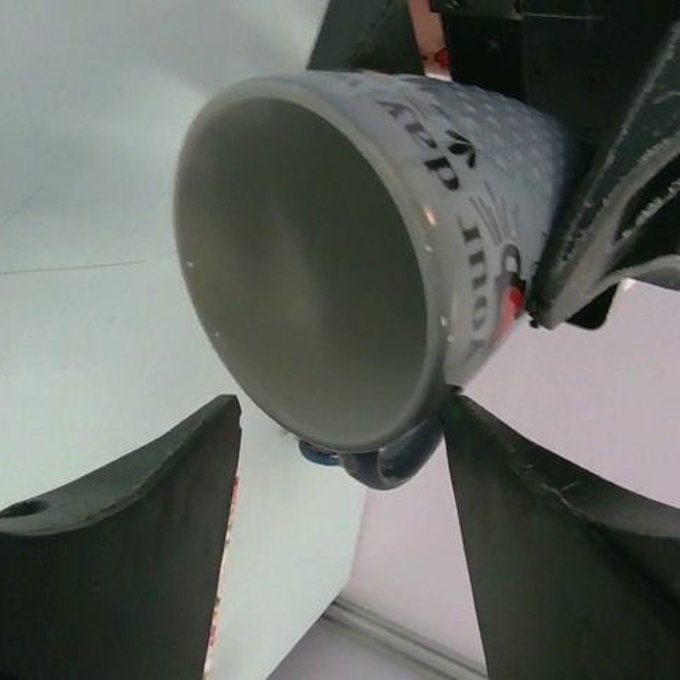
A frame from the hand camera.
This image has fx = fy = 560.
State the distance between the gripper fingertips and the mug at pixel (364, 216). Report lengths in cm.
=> I'd put it at 5.0cm.
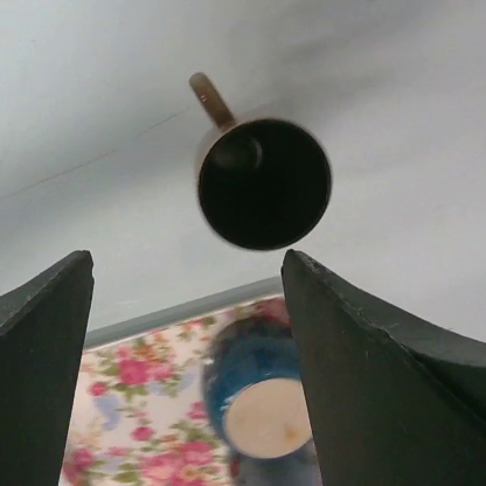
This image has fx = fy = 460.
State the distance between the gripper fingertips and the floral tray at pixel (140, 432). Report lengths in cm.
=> I'd put it at 26.5cm.
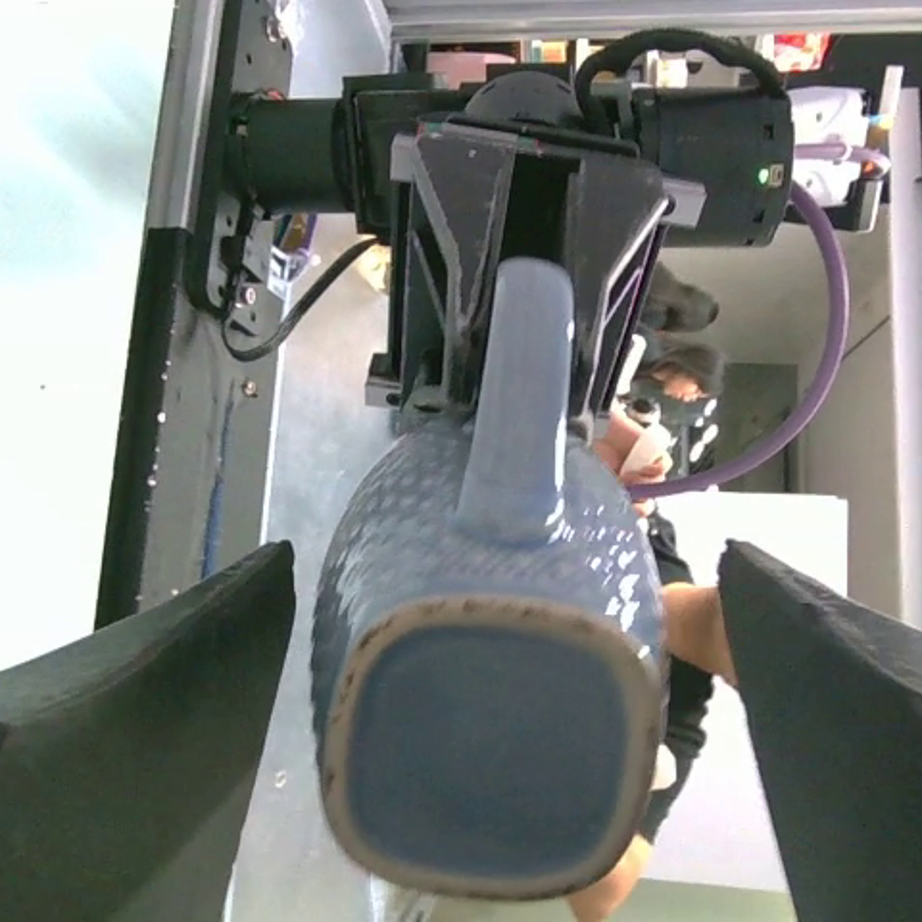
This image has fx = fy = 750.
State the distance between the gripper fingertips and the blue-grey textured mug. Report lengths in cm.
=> I'd put it at 6.0cm.
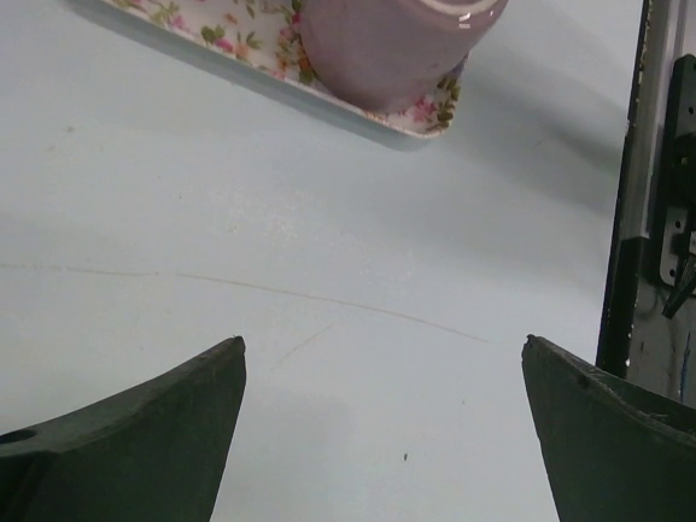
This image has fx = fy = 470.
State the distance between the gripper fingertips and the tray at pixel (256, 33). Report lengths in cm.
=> I'd put it at 21.0cm.
